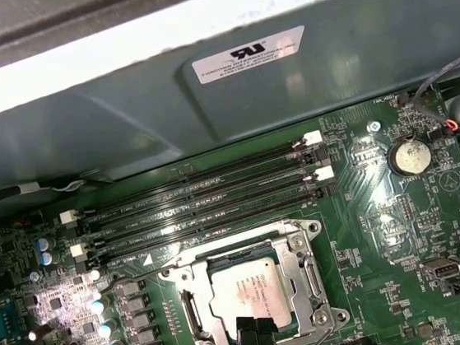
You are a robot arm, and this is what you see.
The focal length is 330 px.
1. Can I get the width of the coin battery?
2.4 centimeters
